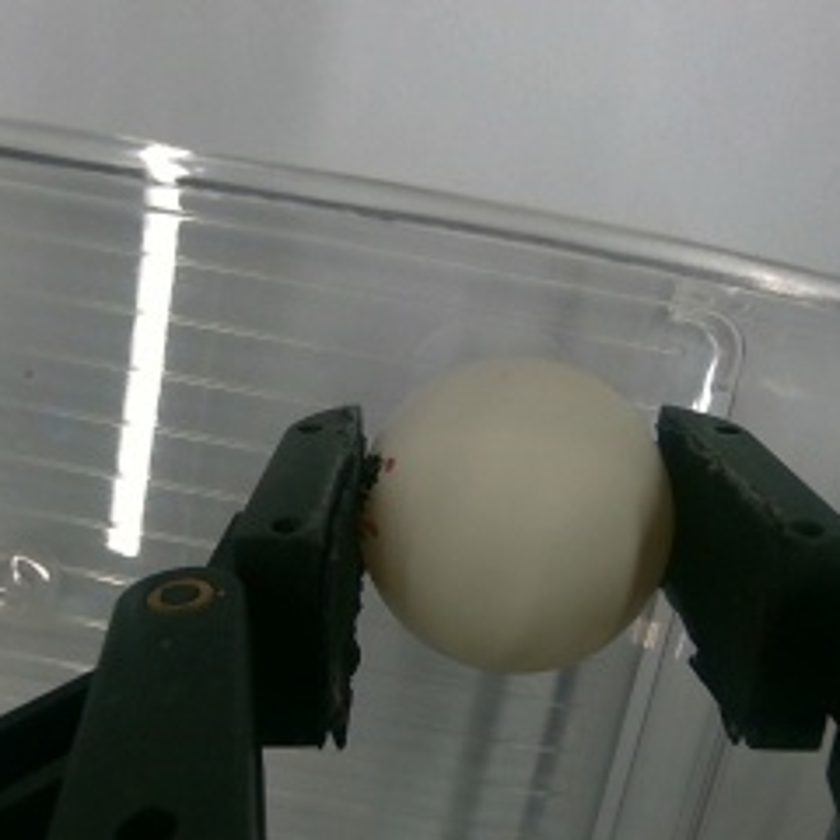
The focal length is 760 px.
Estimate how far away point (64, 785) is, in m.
0.047
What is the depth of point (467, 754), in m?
0.165
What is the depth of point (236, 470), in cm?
14.9
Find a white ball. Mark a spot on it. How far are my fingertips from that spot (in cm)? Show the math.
Where the fingertips would meet: pixel (509, 470), depth ~ 11.4 cm
White ball: pixel (519, 498), depth ~ 7.5 cm
Forward = object depth - fingertip depth = 7.5 - 11.4 = -3.9 cm
Right of the fingertips ~ -0.2 cm
Down from the fingertips ~ 0.0 cm
Distance = sqrt(forward**2 + right**2 + down**2) = sqrt((-3.9)**2 + (-0.2)**2 + 0.0**2) = 3.9 cm
